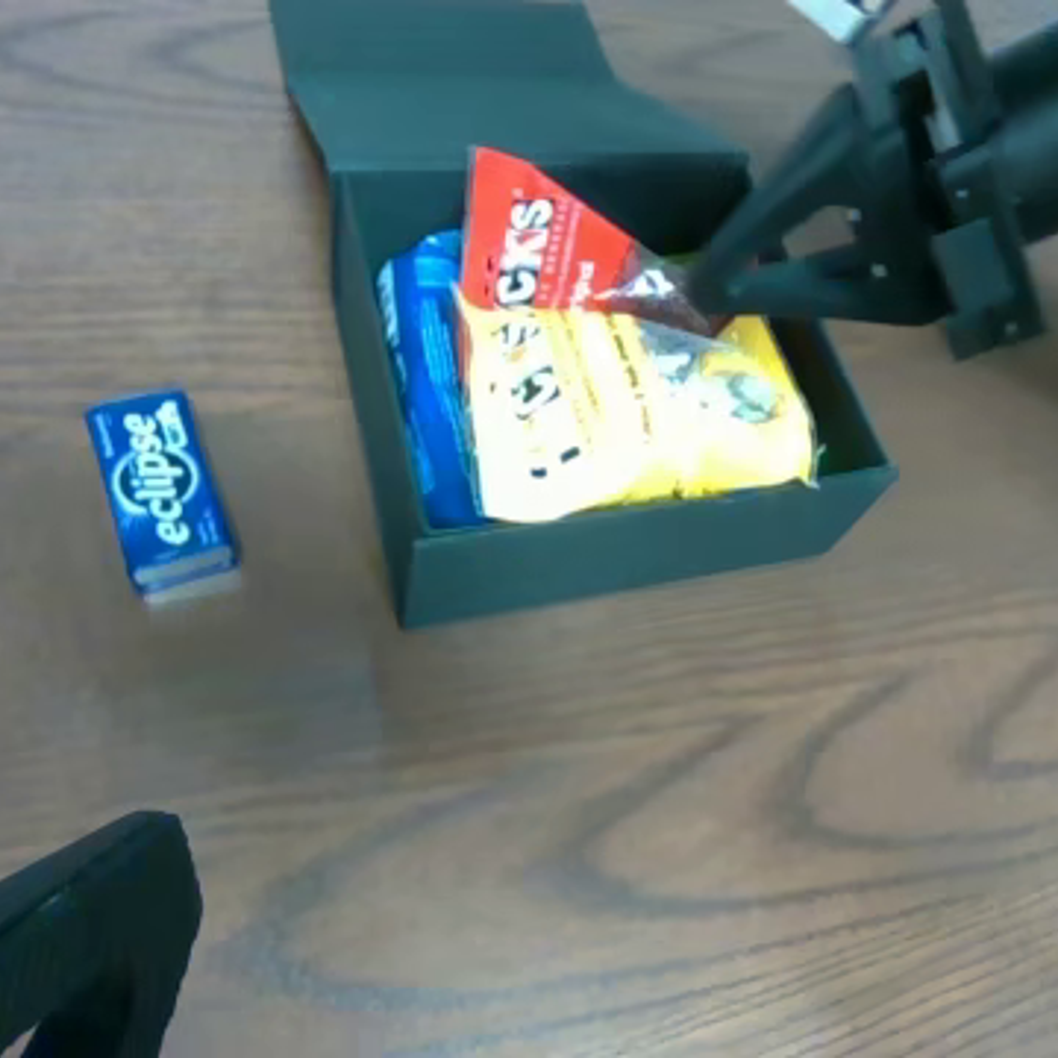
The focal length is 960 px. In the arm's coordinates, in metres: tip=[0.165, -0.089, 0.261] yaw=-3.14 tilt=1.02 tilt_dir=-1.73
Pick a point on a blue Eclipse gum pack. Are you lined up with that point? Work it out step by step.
Blue Eclipse gum pack: pixel (142, 427)
Going straight down, the gripper lands at: (415, 1030)
Offset right in the picture ≈ -0.135 m
Offset up in the picture ≈ 0.211 m
Picture right, in the arm's axes = (cos(yaw), sin(yaw)) = (cos(-3.14), sin(-3.14)) = (-1.000, -0.002)
Picture up, in the arm's axes = (-sin(yaw), cos(yaw)) = (0.002, -1.000)
Move = offset right * picture right + offset up * picture up = -0.135 * (-1.000, -0.002) + 0.211 * (0.002, -1.000) = (0.135, -0.211) m
Goal = tip + move = (0.165, -0.089) + (0.135, -0.211) = (0.300, -0.300) m
Length of the move = sqrt(0.135^2 + (-0.211)^2) = 0.250 m
Lined up (within 0.02 m)? 0.250 >= 0.02, so no
